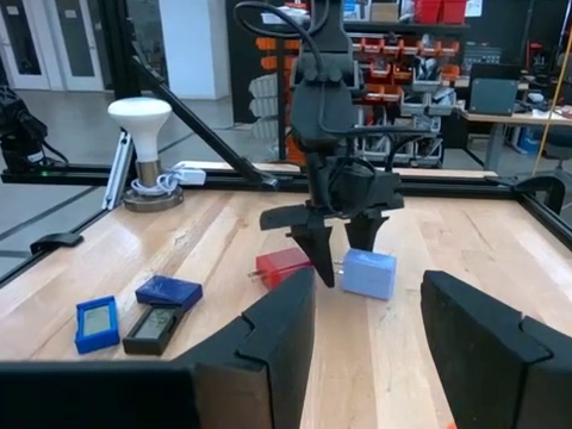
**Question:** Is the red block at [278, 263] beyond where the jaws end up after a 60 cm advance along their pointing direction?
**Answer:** No.

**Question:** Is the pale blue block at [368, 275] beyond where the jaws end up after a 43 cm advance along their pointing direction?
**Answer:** No.

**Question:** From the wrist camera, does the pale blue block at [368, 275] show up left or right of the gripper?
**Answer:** Right.

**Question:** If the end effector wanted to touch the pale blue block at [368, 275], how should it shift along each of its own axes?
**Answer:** 3.2 cm to the right, 15.8 cm down, 28.7 cm forward.

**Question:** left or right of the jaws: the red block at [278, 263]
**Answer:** Left.

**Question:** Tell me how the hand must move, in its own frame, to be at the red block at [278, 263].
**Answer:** 7.2 cm to the left, 15.4 cm down, 30.8 cm forward.

